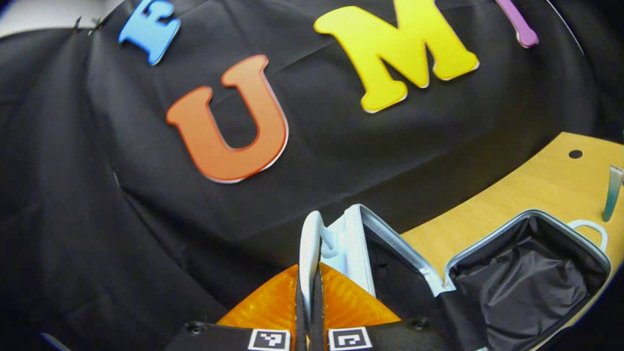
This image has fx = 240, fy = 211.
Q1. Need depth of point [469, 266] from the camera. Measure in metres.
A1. 0.317 metres

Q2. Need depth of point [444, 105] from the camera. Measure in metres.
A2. 0.459 metres

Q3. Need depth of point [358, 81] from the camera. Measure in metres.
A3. 0.465 metres

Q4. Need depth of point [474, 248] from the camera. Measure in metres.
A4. 0.317 metres

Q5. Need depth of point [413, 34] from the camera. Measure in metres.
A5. 0.415 metres

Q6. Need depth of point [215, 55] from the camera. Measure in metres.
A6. 0.481 metres

